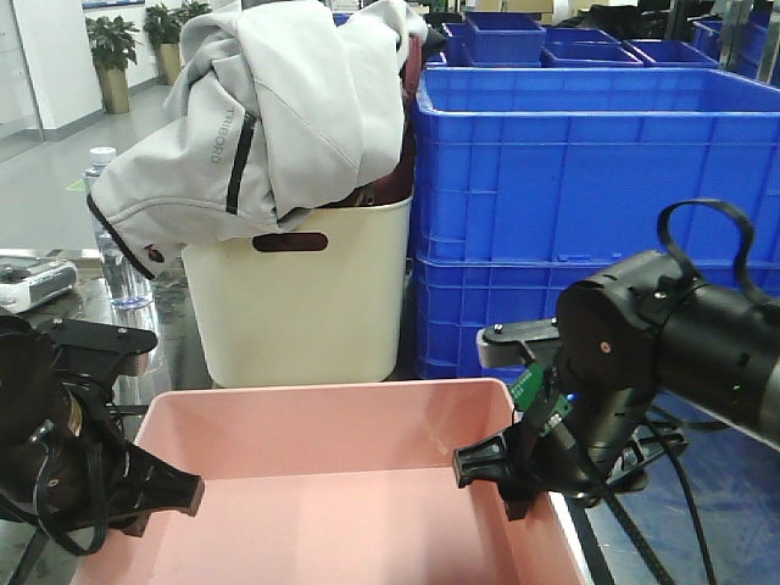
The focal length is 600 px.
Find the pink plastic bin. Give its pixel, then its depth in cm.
(304, 483), 58.3 cm
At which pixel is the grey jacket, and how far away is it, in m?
(274, 111), 0.482 m
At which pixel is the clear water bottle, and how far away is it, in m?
(129, 297), 0.895 m
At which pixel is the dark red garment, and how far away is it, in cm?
(396, 189), 63.8 cm
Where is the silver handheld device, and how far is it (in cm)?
(26, 282), 85.3 cm
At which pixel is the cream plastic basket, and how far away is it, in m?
(316, 300), 0.649 m
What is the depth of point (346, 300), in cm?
65.2
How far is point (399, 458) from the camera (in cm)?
58.9
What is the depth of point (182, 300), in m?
0.92
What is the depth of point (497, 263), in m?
0.64
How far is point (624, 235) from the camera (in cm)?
63.9
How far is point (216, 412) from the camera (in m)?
0.56
